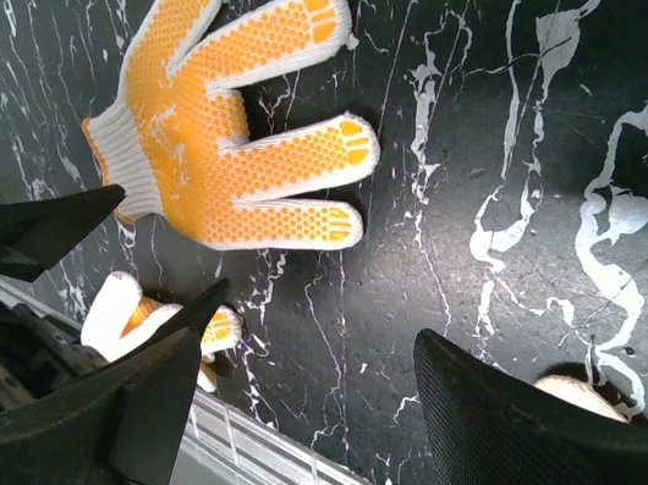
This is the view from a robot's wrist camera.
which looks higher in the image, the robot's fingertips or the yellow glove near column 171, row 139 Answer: In the image, the yellow glove near column 171, row 139 appears higher than the robot's fingertips.
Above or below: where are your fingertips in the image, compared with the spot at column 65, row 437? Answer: In the image, the fingertips are above the spot at column 65, row 437.
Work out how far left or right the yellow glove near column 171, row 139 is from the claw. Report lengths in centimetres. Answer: Probably 7.8 cm left.
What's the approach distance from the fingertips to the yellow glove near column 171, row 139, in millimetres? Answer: 150 mm more.
